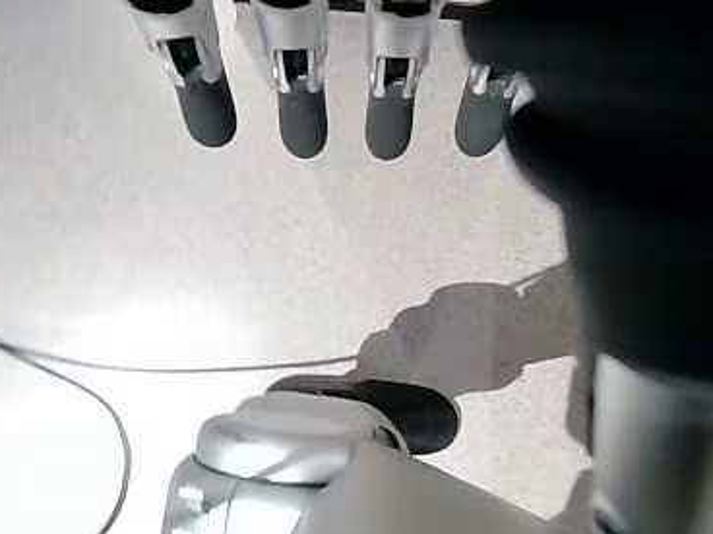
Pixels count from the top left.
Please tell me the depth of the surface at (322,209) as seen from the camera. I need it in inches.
25.6 inches

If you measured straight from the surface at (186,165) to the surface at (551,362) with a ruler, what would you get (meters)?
0.442 meters

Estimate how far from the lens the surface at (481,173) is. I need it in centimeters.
66.1 centimeters

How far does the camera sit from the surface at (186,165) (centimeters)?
64.4 centimeters

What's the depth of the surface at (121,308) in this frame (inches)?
24.4 inches

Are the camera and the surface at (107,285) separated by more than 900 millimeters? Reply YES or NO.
NO

